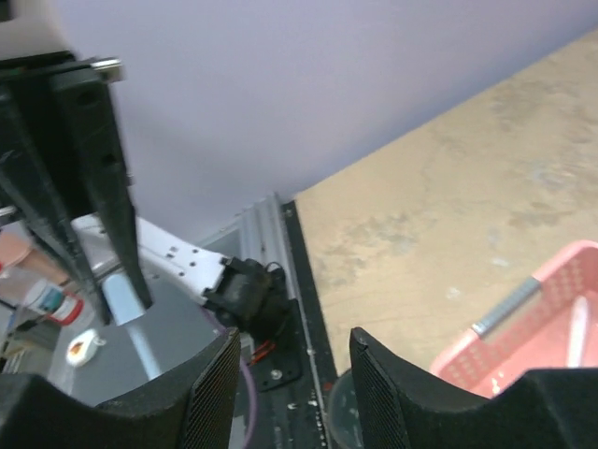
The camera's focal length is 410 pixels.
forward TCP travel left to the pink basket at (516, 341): 0.152 meters
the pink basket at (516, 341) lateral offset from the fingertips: right 0.234 meters
